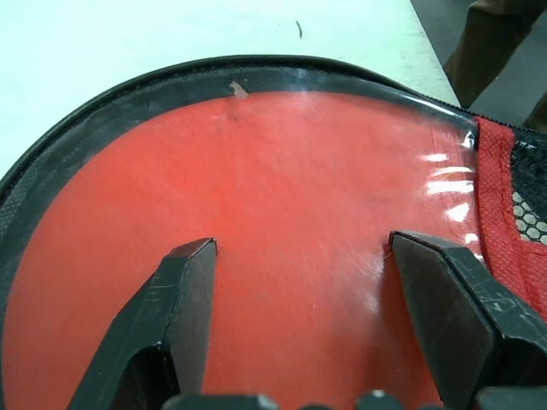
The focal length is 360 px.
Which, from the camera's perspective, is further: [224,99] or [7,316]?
[224,99]

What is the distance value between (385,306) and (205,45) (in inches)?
5.05

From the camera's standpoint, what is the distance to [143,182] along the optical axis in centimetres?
12.1

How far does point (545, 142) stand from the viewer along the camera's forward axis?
4.55 inches

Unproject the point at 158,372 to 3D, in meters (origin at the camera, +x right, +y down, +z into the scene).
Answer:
(-0.020, 0.029, 0.061)

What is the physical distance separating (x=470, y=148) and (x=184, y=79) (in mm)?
111

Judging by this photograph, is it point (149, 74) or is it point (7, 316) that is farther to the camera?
point (149, 74)

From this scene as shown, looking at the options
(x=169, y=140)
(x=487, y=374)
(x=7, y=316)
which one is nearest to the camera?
(x=487, y=374)

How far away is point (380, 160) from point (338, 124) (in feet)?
0.069

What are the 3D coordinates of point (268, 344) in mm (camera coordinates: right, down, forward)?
(-1, 39, 99)

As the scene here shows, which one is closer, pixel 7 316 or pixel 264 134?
pixel 7 316

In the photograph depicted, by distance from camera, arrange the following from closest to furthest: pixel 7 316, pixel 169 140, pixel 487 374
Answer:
pixel 487 374
pixel 7 316
pixel 169 140

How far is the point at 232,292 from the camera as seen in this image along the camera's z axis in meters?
0.105

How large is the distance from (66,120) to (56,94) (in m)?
0.025

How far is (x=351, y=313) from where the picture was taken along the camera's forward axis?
0.104 m

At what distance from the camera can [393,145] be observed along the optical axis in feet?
0.422

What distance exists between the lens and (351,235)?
0.114m

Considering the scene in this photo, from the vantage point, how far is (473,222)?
4.46 inches

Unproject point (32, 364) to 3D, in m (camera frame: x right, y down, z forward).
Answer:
(-0.064, 0.042, 0.092)

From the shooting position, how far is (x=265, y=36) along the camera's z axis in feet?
0.521

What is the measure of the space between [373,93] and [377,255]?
0.064 meters

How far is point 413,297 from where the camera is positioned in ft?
0.304

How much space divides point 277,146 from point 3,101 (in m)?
0.109
